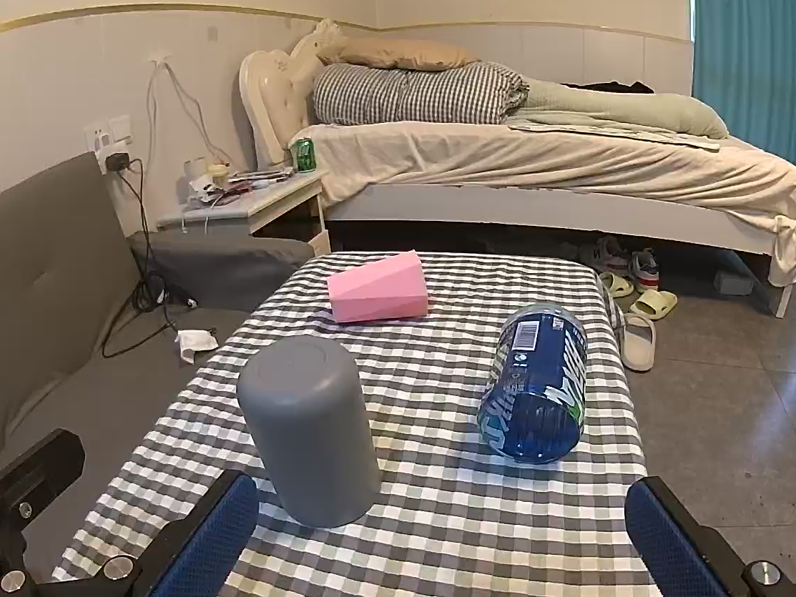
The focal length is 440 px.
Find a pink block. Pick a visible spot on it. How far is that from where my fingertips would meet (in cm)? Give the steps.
Where the fingertips would meet: pixel (447, 468), depth ≈ 12.9 cm
Pink block: pixel (386, 289), depth ≈ 42.7 cm
Ahead = object depth - fingertip depth = 42.7 - 12.9 = 29.8 cm
Right of the fingertips ≈ -5.7 cm
Down from the fingertips ≈ -9.3 cm
Total distance = sqrt(ahead^2 + right^2 + down^2) = sqrt(29.8^2 + (-5.7)^2 + (-9.3)^2) = 31.7 cm
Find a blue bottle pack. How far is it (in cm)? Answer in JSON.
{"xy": [529, 417], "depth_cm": 26.5}
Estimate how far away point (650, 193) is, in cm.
129.1
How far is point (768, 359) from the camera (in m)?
1.175
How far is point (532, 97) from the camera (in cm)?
169.4
